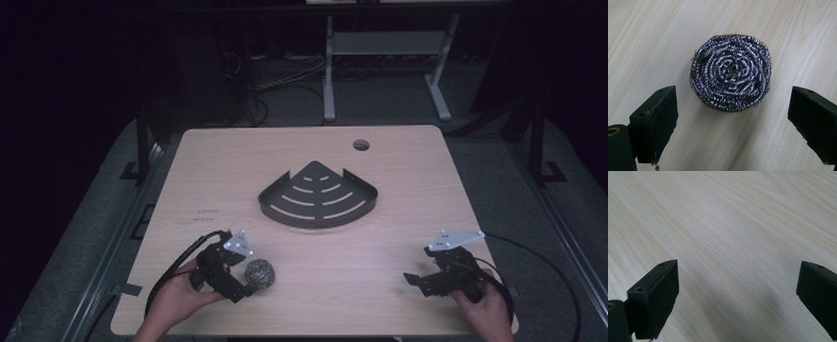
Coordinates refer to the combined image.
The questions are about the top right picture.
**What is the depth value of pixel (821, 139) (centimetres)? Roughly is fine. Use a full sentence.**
Pixel (821, 139) lies at roughly 7 centimetres from the camera.

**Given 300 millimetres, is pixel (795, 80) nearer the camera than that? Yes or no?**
Yes.

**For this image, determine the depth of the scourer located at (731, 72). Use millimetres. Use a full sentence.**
From the lens, the scourer located at (731, 72) is about 100 millimetres away.

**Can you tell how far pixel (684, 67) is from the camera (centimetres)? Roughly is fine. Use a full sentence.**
The distance from the camera to pixel (684, 67) is 14 centimetres.

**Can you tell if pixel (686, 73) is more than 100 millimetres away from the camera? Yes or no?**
Yes.

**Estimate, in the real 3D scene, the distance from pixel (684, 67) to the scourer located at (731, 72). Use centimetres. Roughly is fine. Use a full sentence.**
The direct distance between pixel (684, 67) and the scourer located at (731, 72) works out to 6 centimetres.

